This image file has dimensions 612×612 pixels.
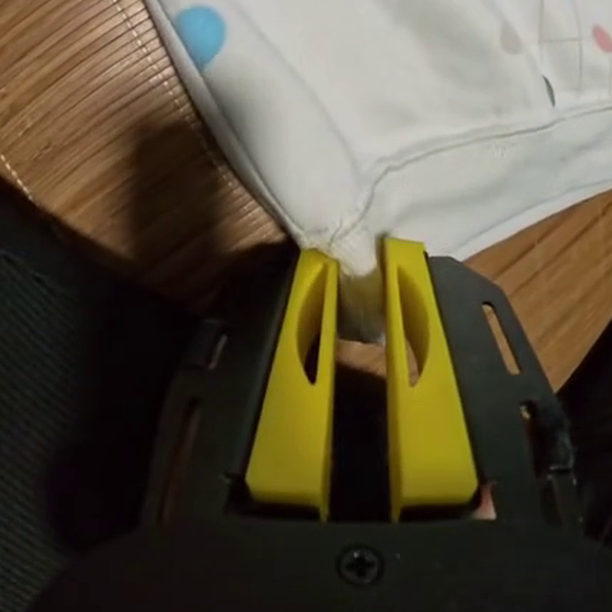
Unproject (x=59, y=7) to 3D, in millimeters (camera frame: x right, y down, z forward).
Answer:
(-131, -142, 148)

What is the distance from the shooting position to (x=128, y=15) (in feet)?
0.52

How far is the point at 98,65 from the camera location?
16.8cm

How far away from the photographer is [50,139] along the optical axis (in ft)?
0.58

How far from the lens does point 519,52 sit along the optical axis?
0.609ft

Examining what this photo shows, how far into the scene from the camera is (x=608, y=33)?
0.20 metres

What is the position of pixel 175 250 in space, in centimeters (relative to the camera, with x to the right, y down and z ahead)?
(-7.4, -3.0, 22.2)

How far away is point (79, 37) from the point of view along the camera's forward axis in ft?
0.52

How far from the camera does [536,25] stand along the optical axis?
0.18 metres

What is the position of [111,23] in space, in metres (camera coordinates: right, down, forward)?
(-0.103, -0.135, 0.160)

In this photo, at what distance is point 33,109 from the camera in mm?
168

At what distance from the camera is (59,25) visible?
0.15 m
